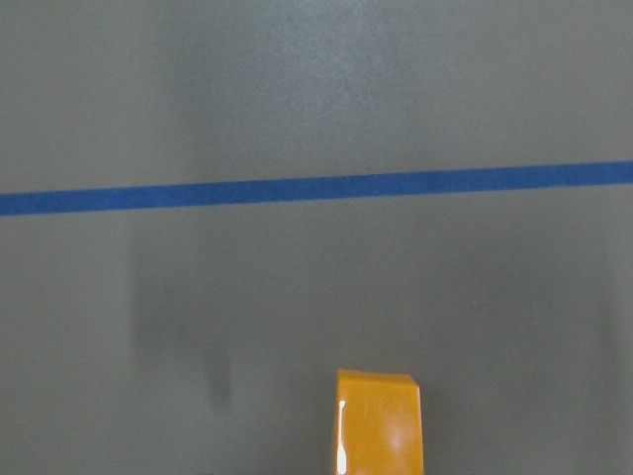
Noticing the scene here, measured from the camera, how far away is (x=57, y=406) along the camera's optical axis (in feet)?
0.646

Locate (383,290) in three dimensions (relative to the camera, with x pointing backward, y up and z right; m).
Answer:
(-0.199, -0.024, 0.028)

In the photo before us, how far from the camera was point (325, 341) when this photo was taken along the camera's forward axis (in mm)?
197

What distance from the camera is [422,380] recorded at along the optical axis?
19.5 cm

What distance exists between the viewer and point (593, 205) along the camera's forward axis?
20.0cm

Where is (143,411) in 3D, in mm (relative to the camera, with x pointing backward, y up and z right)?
(-196, -75, -75)

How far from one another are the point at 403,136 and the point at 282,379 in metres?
0.119

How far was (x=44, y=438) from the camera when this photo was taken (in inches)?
7.71

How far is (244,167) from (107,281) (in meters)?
0.078

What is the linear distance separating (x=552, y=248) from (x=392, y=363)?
3.37 inches

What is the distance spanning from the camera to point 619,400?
0.634 ft

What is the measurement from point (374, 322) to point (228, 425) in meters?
0.076

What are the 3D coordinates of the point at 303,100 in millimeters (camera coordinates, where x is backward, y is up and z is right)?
(-206, 61, -7)

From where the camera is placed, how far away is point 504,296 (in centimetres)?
19.8

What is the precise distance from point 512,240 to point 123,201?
0.173 m

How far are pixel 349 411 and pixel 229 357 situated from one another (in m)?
0.058

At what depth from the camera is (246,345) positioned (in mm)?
198

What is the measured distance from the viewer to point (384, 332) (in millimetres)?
197
